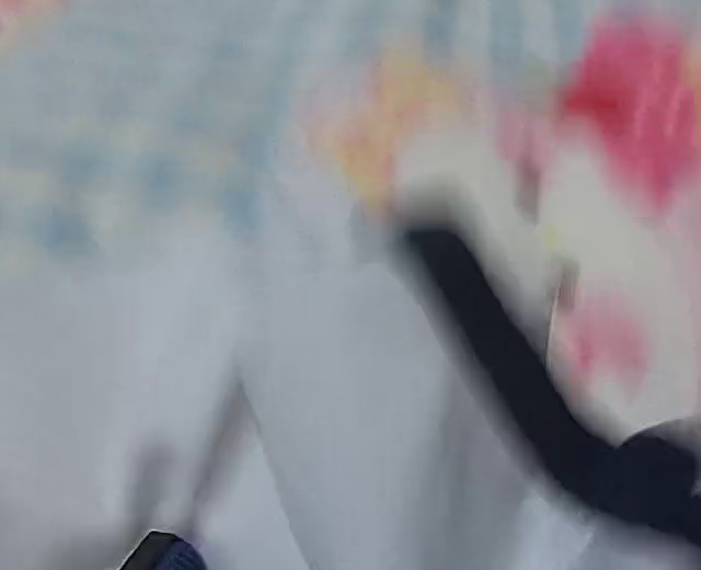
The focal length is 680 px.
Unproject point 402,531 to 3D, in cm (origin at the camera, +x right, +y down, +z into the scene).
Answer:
(0.9, 4.6, 11.9)

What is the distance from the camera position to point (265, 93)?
21.6 centimetres

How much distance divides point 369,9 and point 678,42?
0.401 ft

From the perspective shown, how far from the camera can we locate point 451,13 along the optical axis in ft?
0.817

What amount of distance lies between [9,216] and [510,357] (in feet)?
0.490

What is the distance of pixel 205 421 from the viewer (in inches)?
5.33

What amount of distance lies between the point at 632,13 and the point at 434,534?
23.1 cm

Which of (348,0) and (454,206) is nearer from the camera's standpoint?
(454,206)

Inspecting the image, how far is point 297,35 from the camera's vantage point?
237 millimetres

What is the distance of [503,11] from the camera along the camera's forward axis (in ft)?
0.828

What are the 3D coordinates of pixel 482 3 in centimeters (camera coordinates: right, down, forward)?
(5.0, -11.6, 25.5)

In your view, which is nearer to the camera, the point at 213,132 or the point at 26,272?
the point at 26,272

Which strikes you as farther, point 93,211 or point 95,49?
point 95,49

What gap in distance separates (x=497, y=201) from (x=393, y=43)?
0.085 meters

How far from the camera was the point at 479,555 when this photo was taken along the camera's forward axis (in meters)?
0.117

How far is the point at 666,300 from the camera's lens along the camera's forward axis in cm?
16.2

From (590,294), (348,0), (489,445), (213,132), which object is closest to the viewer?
(489,445)

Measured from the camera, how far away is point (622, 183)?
0.190 meters

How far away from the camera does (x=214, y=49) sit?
0.762 feet

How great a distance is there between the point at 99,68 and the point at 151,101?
0.113ft

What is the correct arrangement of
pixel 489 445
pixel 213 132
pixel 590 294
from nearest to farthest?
pixel 489 445 < pixel 590 294 < pixel 213 132

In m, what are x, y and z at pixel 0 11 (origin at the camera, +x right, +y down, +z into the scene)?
(-0.166, -0.128, 0.265)

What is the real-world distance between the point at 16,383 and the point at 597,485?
0.132 meters
